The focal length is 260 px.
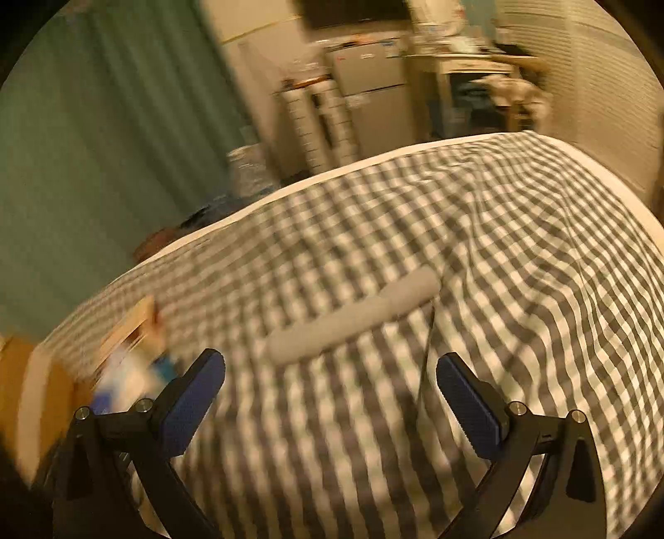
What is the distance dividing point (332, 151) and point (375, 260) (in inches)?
53.46

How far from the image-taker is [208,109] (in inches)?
51.05

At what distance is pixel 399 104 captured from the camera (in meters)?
1.185

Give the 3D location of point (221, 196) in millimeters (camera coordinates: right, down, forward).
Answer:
(-641, -480, 1346)

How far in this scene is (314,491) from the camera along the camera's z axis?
3.89 inches

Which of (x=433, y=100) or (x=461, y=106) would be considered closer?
(x=461, y=106)

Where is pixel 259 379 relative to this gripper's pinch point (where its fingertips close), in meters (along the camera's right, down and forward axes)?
(-0.046, 0.026, 0.016)

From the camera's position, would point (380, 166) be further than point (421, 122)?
No

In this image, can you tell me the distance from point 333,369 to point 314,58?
165.1 cm

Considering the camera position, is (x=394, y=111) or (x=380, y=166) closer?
(x=380, y=166)

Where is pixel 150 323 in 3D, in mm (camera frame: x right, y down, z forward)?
(-173, 43, 198)

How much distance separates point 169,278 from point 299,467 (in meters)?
0.222

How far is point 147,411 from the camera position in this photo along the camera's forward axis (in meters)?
0.058

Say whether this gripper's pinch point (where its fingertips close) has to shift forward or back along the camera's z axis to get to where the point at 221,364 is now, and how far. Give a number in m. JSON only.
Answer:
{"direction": "back", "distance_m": 0.028}

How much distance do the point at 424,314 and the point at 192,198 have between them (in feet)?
6.686

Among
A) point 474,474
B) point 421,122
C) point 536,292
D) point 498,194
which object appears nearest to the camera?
point 474,474

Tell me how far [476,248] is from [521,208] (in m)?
0.067

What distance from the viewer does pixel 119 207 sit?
111.7cm

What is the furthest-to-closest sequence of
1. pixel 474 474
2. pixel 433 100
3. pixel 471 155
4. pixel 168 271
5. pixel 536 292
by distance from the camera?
pixel 433 100, pixel 168 271, pixel 471 155, pixel 536 292, pixel 474 474

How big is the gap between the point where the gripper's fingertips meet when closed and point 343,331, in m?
0.022

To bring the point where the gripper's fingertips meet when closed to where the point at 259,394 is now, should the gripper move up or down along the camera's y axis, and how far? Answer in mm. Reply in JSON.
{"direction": "down", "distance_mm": 33}

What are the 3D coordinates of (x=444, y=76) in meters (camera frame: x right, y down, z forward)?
(0.637, -1.139, 1.005)

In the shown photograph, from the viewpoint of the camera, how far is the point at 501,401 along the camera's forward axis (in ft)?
0.214

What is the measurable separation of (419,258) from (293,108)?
4.266 feet

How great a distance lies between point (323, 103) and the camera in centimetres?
110.3

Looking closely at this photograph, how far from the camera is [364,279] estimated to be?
0.164 m

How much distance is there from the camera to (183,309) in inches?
7.99
